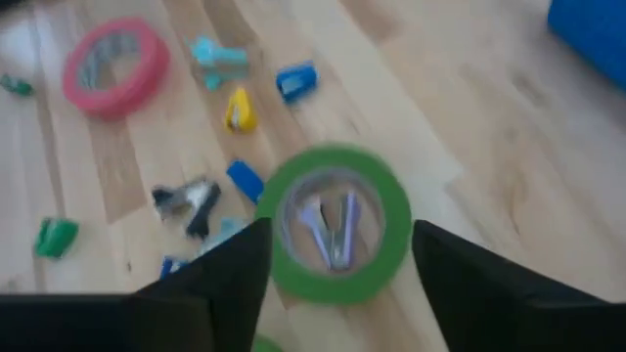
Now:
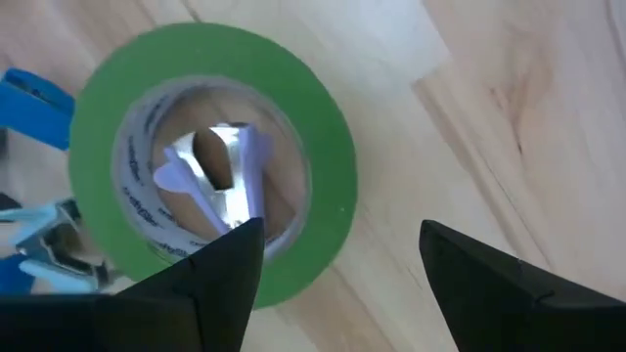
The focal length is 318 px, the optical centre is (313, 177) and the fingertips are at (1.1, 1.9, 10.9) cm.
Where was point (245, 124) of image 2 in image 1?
[350, 192]
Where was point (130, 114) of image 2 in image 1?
[288, 189]
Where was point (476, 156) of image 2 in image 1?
[487, 229]
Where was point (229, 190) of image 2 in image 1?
[335, 231]
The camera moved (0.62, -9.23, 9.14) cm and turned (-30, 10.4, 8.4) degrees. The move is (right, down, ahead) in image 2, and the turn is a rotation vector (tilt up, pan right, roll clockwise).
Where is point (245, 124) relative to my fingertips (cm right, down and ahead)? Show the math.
Same point in image 1: (350, 192)
Lens distortion: small
Without the rotation = (350, 192) rotated by (30, -10.4, -8.4) degrees = (280, 11)
Shift in y = 11 - 124 = -113 px
Pixels from centre = 11 - 177 = -166 px
Depth = (focal length × move down - pixels from centre × move ahead) / shift = (318 × (-9.23) - (-166) × 9.14) / (-113) = (-2935.14 - (-1517.24)) / (-113) = -1417.9 / (-113) = 12.5 cm
Right of the camera = (x - centre x) × depth / focal length = (245 - 313) × 12.5 / 318 = -2.7 cm
Down from the camera = (y - centre y) × depth / focal length = (124 - 177) × 12.5 / 318 = -2.1 cm
From the fingertips = (right, down, depth) - fingertips = (-2.7, -2.1, 12.5) - (1.1, 1.9, 10.9) = (-3.8, -4.0, 1.6) cm
Would the fingertips close on that exact spot? no
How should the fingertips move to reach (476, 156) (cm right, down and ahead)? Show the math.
Same point in image 1: (487, 229)
Lens distortion: small
Without the rotation = (487, 229) rotated by (30, -10.4, -8.4) degrees = (420, 37)
Shift in y = 37 - 156 = -119 px
Pixels from centre = 37 - 177 = -140 px
Depth = (focal length × move down - pixels from centre × move ahead) / shift = (318 × (-9.23) - (-140) × 9.14) / (-119) = (-2935.14 - (-1279.6)) / (-119) = -1655.54 / (-119) = 13.9 cm
Right of the camera = (x - centre x) × depth / focal length = (476 - 313) × 13.9 / 318 = 7.1 cm
Down from the camera = (y - centre y) × depth / focal length = (156 - 177) × 13.9 / 318 = -0.9 cm
From the fingertips = (right, down, depth) - fingertips = (7.1, -0.9, 13.9) - (1.1, 1.9, 10.9) = (6.0, -2.8, 3.0) cm
Would the fingertips close on that exact spot? no
